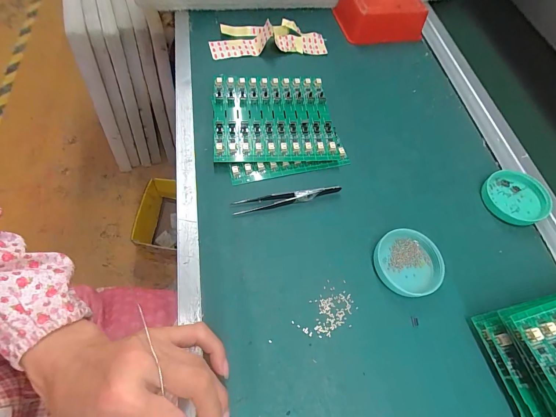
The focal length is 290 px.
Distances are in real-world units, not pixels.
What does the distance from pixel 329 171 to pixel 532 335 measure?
0.224 m

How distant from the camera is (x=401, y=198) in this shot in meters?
0.338

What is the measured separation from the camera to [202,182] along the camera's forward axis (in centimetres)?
31.6

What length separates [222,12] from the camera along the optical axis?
45.5cm

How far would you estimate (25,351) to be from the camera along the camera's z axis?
21.8cm

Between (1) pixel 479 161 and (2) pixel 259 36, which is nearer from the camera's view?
(1) pixel 479 161

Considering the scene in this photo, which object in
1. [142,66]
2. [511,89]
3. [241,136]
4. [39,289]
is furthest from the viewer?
[142,66]

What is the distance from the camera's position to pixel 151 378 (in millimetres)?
191

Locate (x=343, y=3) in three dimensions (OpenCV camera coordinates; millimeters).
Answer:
(104, -323, 462)

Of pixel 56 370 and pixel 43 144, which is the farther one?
pixel 43 144

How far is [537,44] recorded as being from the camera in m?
0.558

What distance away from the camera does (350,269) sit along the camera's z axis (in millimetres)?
286

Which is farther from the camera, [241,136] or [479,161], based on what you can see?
[479,161]

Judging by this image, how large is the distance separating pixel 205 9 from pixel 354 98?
0.895 ft

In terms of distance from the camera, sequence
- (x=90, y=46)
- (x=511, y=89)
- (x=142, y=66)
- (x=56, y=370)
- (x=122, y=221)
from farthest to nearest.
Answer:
(x=122, y=221)
(x=142, y=66)
(x=90, y=46)
(x=511, y=89)
(x=56, y=370)

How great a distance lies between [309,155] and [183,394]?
0.250 meters

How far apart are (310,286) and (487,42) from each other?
0.603m

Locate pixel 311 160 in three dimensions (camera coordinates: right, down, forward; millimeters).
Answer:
(38, -55, 334)

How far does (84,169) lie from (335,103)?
112.6 cm

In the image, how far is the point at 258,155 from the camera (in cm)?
32.4

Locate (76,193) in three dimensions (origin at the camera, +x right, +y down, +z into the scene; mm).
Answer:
(-766, -58, 1111)

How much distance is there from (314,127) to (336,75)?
12.5 cm

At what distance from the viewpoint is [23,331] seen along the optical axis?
22.1 cm
